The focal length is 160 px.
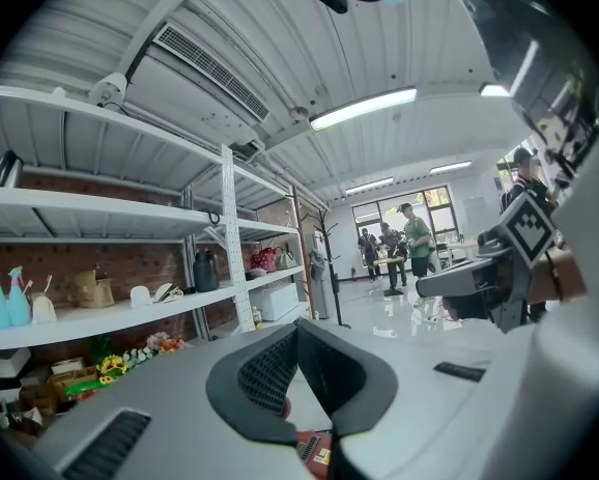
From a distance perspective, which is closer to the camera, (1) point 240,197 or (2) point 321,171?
(1) point 240,197

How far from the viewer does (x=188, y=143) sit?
0.69m

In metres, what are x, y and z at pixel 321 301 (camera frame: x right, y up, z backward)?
(0.369, -1.004, -2.431)

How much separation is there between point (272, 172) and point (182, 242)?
1.75 m

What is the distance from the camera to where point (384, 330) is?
169.6 cm

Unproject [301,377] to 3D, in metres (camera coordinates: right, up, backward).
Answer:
(0.020, -1.293, -1.158)

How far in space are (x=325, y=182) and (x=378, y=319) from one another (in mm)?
3096

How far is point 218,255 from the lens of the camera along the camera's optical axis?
1.49m

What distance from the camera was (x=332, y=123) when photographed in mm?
1485

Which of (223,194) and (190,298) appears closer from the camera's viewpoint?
(190,298)

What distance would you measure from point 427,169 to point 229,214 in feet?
18.08

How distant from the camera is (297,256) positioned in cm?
268.4

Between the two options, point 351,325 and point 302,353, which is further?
point 351,325

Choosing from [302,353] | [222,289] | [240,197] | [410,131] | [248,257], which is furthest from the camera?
[410,131]

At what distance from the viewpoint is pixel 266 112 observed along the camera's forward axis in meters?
1.36

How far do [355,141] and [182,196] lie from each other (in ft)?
8.85

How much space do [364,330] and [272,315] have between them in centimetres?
140.5

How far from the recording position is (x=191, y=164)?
867 mm

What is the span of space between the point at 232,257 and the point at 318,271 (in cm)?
64.3

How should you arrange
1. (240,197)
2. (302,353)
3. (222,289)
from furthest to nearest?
1. (240,197)
2. (222,289)
3. (302,353)

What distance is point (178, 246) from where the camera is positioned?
1.12 meters

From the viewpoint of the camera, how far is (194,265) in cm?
72.8

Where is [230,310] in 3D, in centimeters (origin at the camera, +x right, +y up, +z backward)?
(-72.0, -73.3, -145.1)
